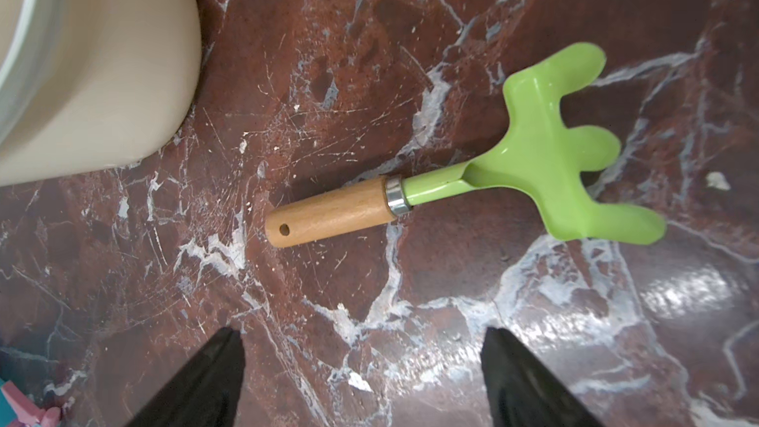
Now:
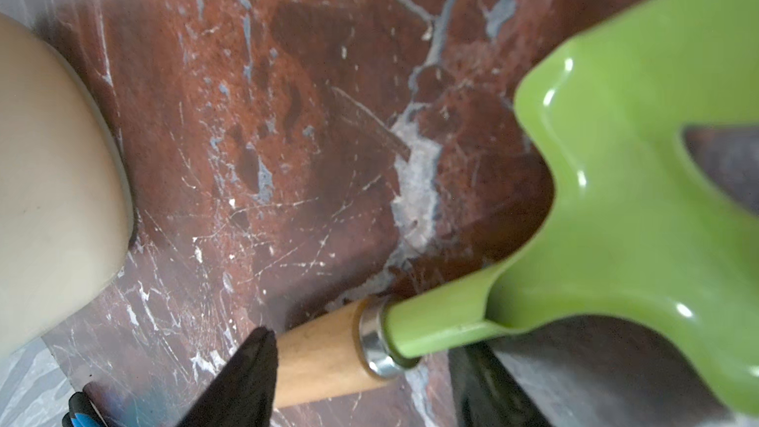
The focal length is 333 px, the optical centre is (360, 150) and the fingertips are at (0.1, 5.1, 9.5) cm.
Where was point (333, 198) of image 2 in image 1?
[377, 109]
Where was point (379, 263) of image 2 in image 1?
[393, 152]
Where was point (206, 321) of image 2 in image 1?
[220, 205]
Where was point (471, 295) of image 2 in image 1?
[455, 168]
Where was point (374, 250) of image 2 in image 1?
[393, 144]
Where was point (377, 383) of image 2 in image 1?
[388, 218]
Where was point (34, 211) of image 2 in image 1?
[155, 65]
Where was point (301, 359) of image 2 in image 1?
[337, 199]
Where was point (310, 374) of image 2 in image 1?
[342, 207]
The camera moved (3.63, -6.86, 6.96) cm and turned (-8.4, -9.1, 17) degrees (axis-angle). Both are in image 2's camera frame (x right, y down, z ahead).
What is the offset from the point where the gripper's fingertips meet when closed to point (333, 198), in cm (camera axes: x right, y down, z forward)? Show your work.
Match in image 1: (377, 109)
Lens distortion: small
Corrected for the turn = (377, 109) rotated by (8.4, 9.1, -17) degrees = (411, 46)
Disparity in y = 46 - 198 = -152 px
Pixels from centre = 46 - 150 = -104 px
Depth = (focal length * move down - pixels from centre * move ahead) / disparity = (333 * (-6.86) - (-104) * 6.96) / (-152) = (-2284.38 - (-723.84)) / (-152) = -1560.54 / (-152) = 10.3 cm
Right of the camera = (x - centre x) * depth / focal length = (333 - 360) * 10.3 / 333 = -0.8 cm
Down from the camera = (y - centre y) * depth / focal length = (198 - 150) * 10.3 / 333 = 1.5 cm
From the fingertips = (right, down, depth) - fingertips = (-0.8, 1.5, 10.3) - (0.1, 5.1, 9.5) = (-0.9, -3.6, 0.8) cm
Between the fingers? no
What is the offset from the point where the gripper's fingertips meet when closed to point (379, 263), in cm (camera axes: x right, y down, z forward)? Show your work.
Match in image 1: (393, 152)
Lens distortion: small
Corrected for the turn = (393, 152) rotated by (8.4, 9.1, -17) degrees = (439, 85)
Disparity in y = 85 - 263 = -178 px
Pixels from centre = 85 - 150 = -65 px
Depth = (focal length * move down - pixels from centre * move ahead) / disparity = (333 * (-6.86) - (-65) * 6.96) / (-178) = (-2284.38 - (-452.4)) / (-178) = -1831.98 / (-178) = 10.3 cm
Right of the camera: about 0.6 cm
Down from the camera: about 3.3 cm
From the fingertips = (right, down, depth) - fingertips = (0.6, 3.3, 10.3) - (0.1, 5.1, 9.5) = (0.5, -1.8, 0.8) cm
Between the fingers? no
